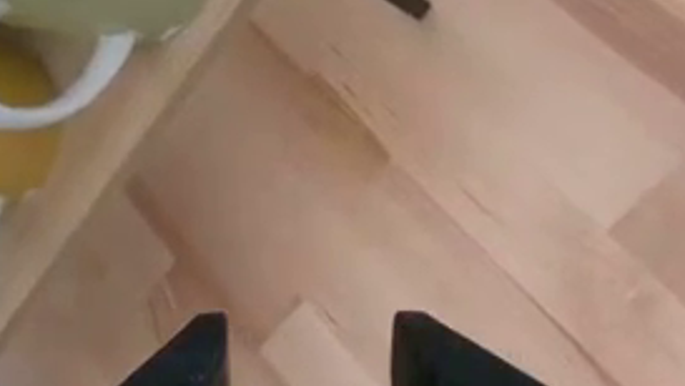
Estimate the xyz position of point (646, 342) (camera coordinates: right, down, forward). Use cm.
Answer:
(13.9, 7.0, 39.4)

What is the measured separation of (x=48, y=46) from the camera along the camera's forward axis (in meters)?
0.339

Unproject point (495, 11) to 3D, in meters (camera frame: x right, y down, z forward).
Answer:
(0.078, -0.095, 0.435)

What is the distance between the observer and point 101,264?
524mm

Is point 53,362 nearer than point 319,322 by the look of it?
No

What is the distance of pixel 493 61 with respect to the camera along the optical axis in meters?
0.433

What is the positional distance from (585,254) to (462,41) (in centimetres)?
12.7

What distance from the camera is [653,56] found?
0.404m

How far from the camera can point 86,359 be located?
1.718 feet

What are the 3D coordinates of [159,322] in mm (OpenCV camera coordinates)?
(-117, 82, 502)

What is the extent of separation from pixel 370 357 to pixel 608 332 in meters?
0.122

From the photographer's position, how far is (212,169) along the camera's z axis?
496 mm

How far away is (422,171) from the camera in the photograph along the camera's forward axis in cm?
44.3

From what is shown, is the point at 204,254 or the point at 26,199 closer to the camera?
the point at 26,199

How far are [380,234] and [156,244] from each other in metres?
0.151

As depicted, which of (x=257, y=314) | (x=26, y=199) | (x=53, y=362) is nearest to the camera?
(x=26, y=199)

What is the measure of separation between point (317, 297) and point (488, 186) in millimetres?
113

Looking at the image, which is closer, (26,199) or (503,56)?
(26,199)

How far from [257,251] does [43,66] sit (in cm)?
18.6

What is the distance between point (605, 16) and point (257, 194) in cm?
21.1

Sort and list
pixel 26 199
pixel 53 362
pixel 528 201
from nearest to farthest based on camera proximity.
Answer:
pixel 26 199 → pixel 528 201 → pixel 53 362

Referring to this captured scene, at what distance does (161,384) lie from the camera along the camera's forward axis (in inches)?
3.09

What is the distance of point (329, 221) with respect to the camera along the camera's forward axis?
1.515ft
